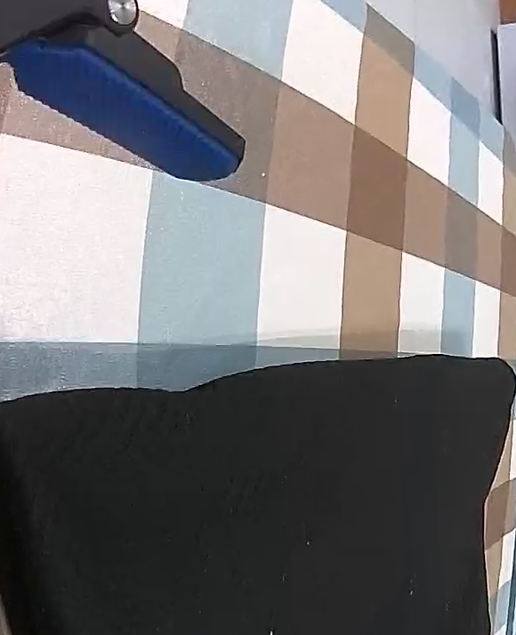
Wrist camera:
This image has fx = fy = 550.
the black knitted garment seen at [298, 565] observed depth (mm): 254
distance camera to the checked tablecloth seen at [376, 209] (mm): 331
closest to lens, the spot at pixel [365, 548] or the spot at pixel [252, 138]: spot at pixel [252, 138]
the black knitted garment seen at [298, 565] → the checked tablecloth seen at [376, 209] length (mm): 211
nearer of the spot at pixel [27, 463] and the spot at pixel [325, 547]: spot at pixel [27, 463]
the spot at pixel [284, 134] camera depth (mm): 265
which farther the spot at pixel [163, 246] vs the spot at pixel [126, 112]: spot at pixel [163, 246]
